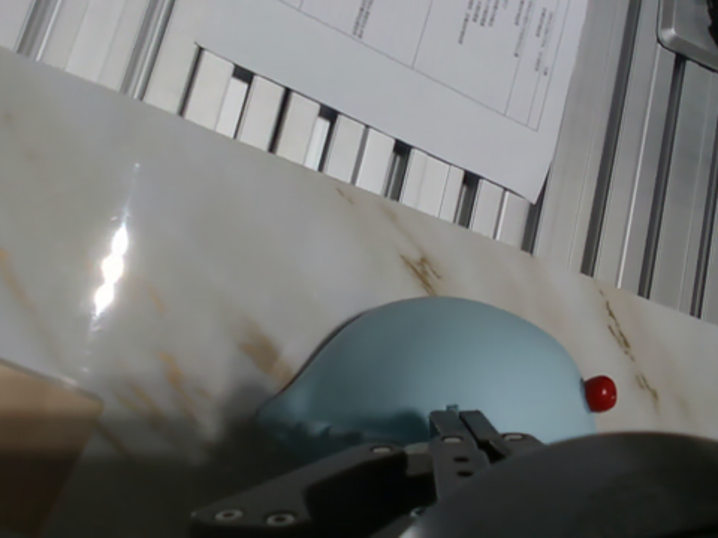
What's the front-to-back distance from pixel 442,368 to pixel 280,212, relative to the camera? (Unit: centimeters)
=> around 7.8 cm
I need the depth offset of pixel 0,198 relative to pixel 20,402, please. (Unit: centimeters)
=> around 4.7 cm
How distant is pixel 280,212 from pixel 0,198? (Unit: centimeters)
=> around 12.3 cm
Tell me how far into the scene pixel 611,56 sits, measured from the camera. (Unit: centimeters)
=> around 43.3 cm
So how far away from us is pixel 418,56 in this picture? (Unit: centimeters)
=> around 37.5 cm
Range to pixel 347,254? (Unit: centimeters)
=> around 34.5 cm
From pixel 347,254, how far is pixel 418,56? (Unit: centimeters)
=> around 12.1 cm
